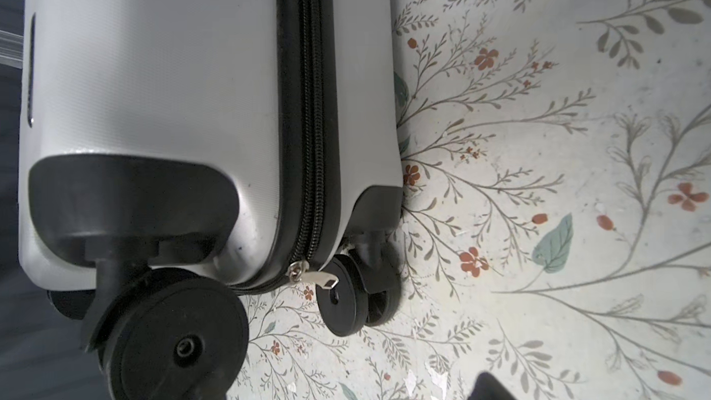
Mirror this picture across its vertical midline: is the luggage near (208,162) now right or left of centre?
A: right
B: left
A: right
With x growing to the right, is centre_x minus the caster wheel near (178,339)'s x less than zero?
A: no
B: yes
A: no
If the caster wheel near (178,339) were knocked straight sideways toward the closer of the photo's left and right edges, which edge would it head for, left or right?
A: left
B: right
A: left
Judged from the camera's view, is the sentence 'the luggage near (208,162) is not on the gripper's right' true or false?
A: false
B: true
B: true
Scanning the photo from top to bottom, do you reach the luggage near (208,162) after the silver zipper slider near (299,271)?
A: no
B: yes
A: no
